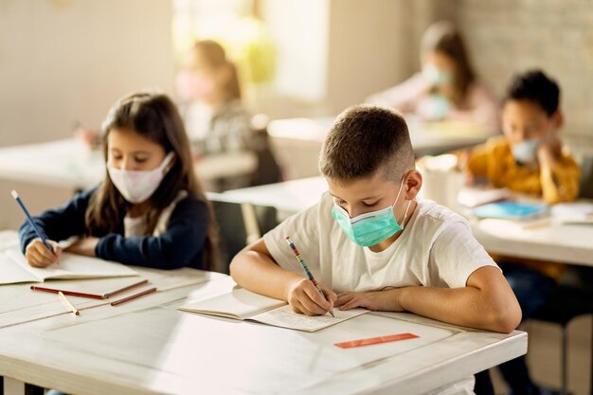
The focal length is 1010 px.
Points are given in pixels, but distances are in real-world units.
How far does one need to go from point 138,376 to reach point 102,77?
153 inches

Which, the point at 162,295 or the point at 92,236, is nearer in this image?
the point at 162,295

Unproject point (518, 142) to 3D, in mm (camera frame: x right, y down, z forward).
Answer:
(780, -193, 3553)

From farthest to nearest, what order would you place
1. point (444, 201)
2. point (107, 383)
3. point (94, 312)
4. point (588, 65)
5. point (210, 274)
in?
1. point (588, 65)
2. point (444, 201)
3. point (210, 274)
4. point (94, 312)
5. point (107, 383)

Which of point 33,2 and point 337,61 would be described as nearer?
point 33,2

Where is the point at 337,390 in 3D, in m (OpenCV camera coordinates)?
(0.06, 0.29, 1.52)

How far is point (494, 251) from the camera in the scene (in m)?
2.85

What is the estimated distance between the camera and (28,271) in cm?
232

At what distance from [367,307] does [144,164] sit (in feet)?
2.81

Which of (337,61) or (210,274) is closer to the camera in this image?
(210,274)

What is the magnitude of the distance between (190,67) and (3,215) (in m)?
1.22

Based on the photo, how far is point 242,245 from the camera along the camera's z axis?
288cm

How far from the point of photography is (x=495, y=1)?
689 cm

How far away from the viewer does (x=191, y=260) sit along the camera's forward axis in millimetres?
2605

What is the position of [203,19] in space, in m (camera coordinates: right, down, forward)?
(-0.60, -1.14, 6.50)

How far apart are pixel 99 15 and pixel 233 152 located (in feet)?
3.63

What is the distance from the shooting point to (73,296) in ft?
6.97

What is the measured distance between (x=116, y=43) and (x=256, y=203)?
2.54m

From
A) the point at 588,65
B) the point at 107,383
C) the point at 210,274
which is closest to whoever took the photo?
the point at 107,383

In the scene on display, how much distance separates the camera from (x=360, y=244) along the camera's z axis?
2025mm

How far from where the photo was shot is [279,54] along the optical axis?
6.85 meters

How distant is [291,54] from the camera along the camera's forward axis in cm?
682

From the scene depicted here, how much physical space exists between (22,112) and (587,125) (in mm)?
3612
